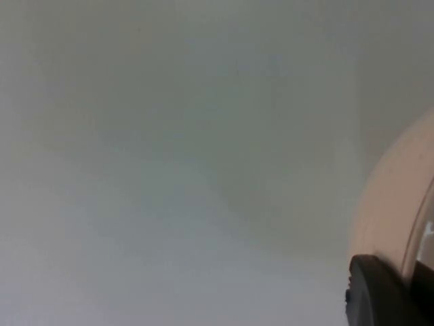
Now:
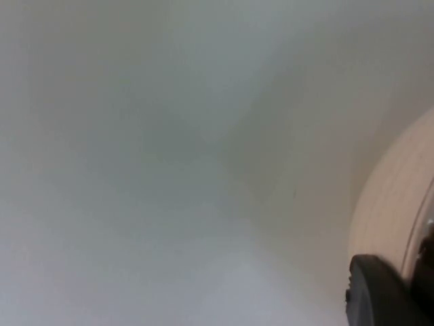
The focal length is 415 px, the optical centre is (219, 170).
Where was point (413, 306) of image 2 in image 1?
on the gripper
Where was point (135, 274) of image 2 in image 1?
[16, 116]
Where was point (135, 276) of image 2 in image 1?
[17, 117]
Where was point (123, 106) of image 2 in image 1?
out of view
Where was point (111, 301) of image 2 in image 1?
[3, 141]
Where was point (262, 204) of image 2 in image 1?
[111, 40]
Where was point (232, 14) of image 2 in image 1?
out of view
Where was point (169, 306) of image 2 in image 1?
[52, 139]
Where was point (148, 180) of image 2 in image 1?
[8, 35]
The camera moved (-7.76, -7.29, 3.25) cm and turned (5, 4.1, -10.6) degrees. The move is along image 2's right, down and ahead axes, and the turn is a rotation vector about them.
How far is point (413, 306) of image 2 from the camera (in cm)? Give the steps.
Same point in image 1: it moves with the camera, so can't triangulate
Depth by eye ≈ 8.9 cm
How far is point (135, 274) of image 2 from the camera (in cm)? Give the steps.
Same point in image 1: (16, 116)
Lens distortion: small
With the camera's turn undone = (16, 116) rotated by (-5, -4.1, 10.6) degrees = (-9, 111)
Shift in y = 111 - 274 = -163 px
Pixels from centre = 111 - 170 = -59 px
Depth = (focal length · move down - pixels from centre · move ahead) / shift = (415 · (-7.29) - (-59) · 3.25) / (-163) = (-3025.35 - (-191.75)) / (-163) = -2833.6 / (-163) = 17.4 cm
